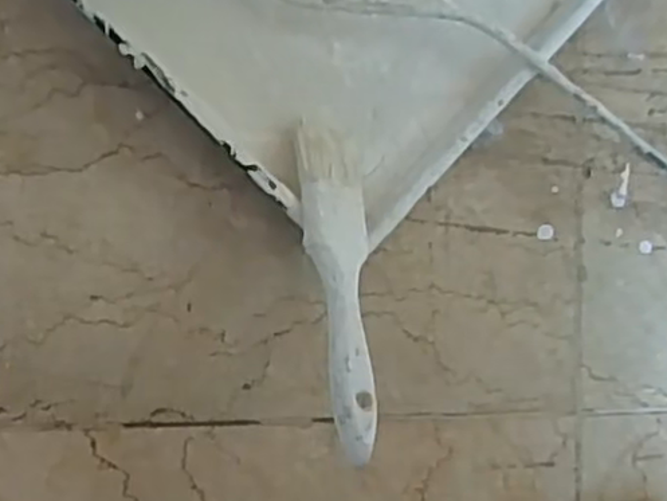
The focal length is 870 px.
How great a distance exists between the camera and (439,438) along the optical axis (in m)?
0.514

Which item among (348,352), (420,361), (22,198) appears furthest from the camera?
(420,361)

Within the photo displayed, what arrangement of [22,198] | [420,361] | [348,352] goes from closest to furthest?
[348,352] → [22,198] → [420,361]

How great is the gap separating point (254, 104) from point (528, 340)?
21.5 centimetres

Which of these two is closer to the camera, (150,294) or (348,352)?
(348,352)

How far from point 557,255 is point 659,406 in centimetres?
11.3

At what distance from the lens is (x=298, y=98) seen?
0.469 m

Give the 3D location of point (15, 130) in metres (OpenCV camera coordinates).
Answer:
(-0.174, -0.065, 0.468)

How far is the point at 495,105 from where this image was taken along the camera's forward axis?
18.45 inches

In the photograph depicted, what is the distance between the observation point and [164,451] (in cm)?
48.5

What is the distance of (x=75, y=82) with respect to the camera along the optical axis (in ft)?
1.550

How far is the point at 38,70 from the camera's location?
1.539 ft

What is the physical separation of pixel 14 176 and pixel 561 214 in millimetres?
317

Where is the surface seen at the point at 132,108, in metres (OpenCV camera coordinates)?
(-0.112, -0.079, 0.478)

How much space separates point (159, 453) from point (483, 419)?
0.191 metres

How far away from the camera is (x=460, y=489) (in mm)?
518

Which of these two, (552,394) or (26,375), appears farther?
(552,394)

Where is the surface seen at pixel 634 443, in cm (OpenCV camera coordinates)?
(18.3, 11.8, 53.8)

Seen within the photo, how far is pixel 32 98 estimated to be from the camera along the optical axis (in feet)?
1.538

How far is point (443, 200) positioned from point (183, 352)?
175 mm

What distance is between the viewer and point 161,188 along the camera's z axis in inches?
18.93

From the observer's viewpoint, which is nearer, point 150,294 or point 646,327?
point 150,294

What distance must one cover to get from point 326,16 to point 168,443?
25.3 centimetres
